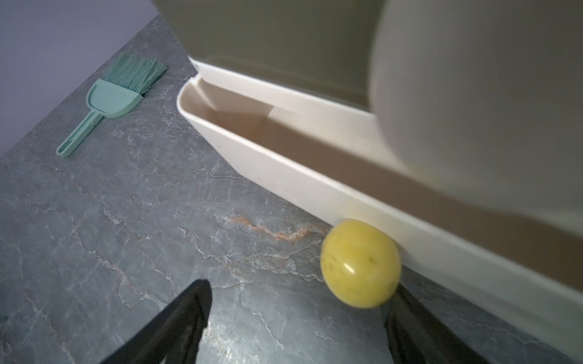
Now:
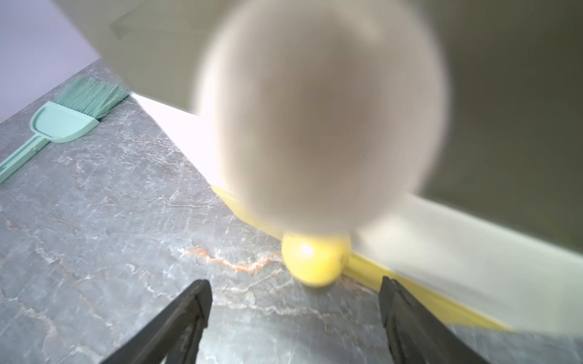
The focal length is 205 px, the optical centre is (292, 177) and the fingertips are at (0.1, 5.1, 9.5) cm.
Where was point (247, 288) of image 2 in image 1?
[288, 256]
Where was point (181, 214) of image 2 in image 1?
[223, 185]
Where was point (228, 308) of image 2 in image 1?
[271, 272]
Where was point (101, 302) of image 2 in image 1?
[160, 259]
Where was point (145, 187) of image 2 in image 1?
[188, 159]
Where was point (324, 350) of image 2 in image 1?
[365, 318]
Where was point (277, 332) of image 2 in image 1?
[318, 298]
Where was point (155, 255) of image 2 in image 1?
[202, 222]
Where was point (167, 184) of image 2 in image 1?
[208, 156]
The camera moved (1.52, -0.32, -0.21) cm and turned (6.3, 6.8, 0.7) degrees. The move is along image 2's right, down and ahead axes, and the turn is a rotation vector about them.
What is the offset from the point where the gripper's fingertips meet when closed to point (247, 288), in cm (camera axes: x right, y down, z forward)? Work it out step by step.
In image 1: (288, 256)
Lens distortion: small
Corrected for the turn = (288, 256) rotated by (-6.3, -6.8, -0.7) degrees = (264, 284)
Shift in x = 264 - 247 = 17 px
Pixels from centre = 264 - 292 = -28 px
Depth = (focal length * move right - pixels from centre * move ahead) / shift = (205 * 1.52 - (-28) * (-0.21)) / 17 = (311.6 - 5.88) / 17 = 305.72 / 17 = 18.0 cm
Right of the camera ~ -4.0 cm
Down from the camera ~ 9.1 cm
Offset = (right, down, depth) - fingertips = (-4.0, 9.1, 18.0) - (0.1, 5.1, 9.5) = (-4.1, 4.0, 8.5) cm
Between the fingers? no
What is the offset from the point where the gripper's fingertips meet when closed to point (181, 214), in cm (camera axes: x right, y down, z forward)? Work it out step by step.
In image 1: (223, 185)
Lens distortion: small
Corrected for the turn = (223, 185) rotated by (-6.3, -6.8, -0.7) degrees = (194, 210)
Shift in x = 194 - 181 = 13 px
Pixels from centre = 194 - 292 = -98 px
Depth = (focal length * move right - pixels from centre * move ahead) / shift = (205 * 1.52 - (-98) * (-0.21)) / 13 = (311.6 - 20.58) / 13 = 291.02 / 13 = 22.4 cm
Right of the camera ~ -12.2 cm
Down from the camera ~ 3.8 cm
Offset = (right, down, depth) - fingertips = (-12.2, 3.8, 22.4) - (0.1, 5.1, 9.5) = (-12.3, -1.3, 12.9) cm
Between the fingers? no
